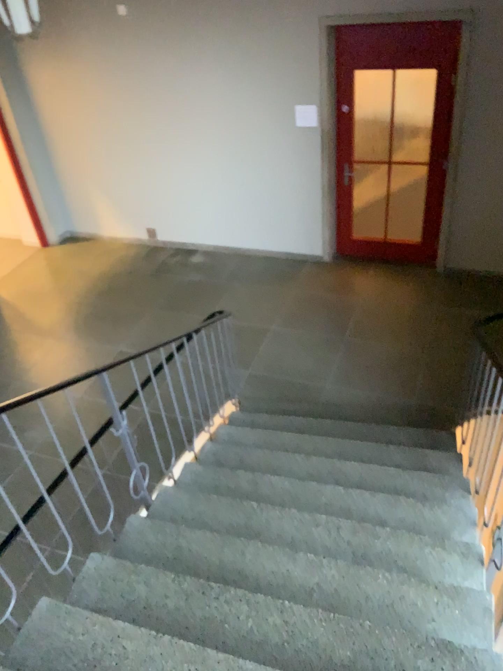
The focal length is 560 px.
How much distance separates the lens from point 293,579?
2.32m

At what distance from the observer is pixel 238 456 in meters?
3.55

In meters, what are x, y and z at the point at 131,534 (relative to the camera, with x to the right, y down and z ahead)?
(-0.55, 0.96, 2.60)

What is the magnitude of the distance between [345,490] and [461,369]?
189 cm

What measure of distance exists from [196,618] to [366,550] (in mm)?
873

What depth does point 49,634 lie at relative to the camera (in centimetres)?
194

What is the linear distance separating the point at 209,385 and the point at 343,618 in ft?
7.41

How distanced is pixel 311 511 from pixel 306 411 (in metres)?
1.54

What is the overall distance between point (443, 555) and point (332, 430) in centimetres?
154

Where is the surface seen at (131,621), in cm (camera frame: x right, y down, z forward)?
(-45, 111, 213)

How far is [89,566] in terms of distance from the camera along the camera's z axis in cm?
228

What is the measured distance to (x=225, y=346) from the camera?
4355mm

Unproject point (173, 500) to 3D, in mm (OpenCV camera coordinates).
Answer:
(-405, 901, 2936)

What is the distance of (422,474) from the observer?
129 inches

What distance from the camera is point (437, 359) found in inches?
191

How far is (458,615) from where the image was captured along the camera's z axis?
7.04 feet

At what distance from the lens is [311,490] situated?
122 inches
